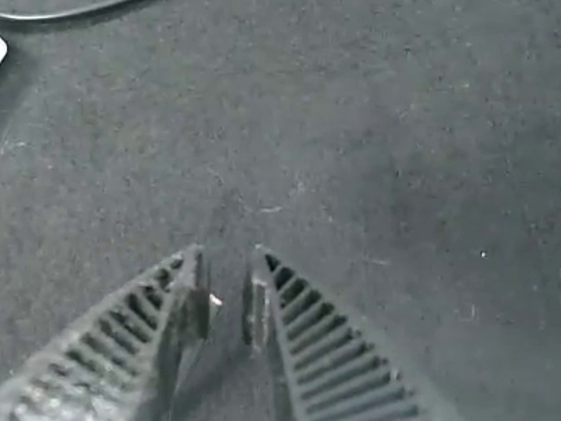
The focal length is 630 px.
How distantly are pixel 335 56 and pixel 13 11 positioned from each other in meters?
0.116

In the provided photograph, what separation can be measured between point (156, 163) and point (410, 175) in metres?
0.082

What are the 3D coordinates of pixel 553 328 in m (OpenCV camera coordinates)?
(0.078, 0.034, 0.187)

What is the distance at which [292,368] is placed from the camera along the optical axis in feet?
0.326

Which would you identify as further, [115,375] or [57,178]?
[57,178]

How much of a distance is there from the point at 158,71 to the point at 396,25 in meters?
0.080

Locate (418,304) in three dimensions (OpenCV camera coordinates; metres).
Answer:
(0.041, 0.028, 0.191)

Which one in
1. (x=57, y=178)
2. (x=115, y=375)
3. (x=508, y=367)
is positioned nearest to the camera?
(x=115, y=375)

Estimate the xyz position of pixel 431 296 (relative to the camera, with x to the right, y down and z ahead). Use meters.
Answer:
(0.045, 0.025, 0.191)

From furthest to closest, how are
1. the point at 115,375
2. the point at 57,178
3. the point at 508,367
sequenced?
the point at 57,178 > the point at 508,367 > the point at 115,375

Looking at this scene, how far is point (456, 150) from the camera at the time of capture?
197 millimetres

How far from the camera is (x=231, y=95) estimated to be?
20.7 centimetres

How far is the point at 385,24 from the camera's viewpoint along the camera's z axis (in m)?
0.206

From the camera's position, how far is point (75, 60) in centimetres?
21.4

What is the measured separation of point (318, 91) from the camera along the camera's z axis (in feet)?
0.670

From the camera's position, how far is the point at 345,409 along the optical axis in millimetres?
92

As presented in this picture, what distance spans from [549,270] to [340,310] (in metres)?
0.104

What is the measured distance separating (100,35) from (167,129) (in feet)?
0.140

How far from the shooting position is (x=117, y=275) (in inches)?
7.90

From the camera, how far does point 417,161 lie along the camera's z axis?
19.8 centimetres

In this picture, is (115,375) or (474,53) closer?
(115,375)

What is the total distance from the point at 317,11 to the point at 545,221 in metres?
0.097

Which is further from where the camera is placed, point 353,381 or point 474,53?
point 474,53
